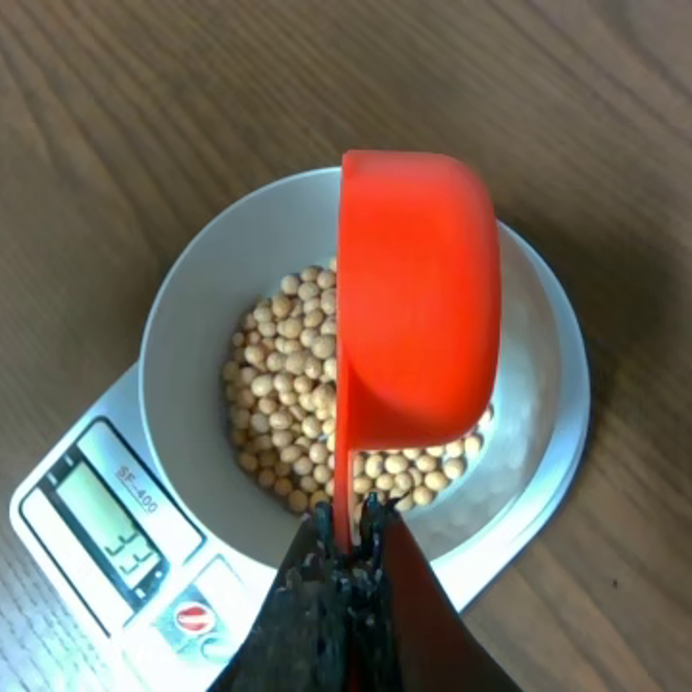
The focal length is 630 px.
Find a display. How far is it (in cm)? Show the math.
Location: (102, 518)
Edges: (68, 473), (146, 573)
Apparent size = √((146 - 68)² + (573 - 473)²) = 127 px
Physical size ≈ 5.1 cm
Depth = focal length · physical size / apparent size = 630 · 5.1 / 127 = 25.3 cm
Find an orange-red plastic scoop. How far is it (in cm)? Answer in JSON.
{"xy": [420, 287], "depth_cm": 10.0}
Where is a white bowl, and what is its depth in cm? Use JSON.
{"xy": [270, 237], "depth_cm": 20.6}
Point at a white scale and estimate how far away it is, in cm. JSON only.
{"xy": [162, 593], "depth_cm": 23.4}
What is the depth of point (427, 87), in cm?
28.6
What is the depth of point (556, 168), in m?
0.267
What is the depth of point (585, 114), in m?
0.271
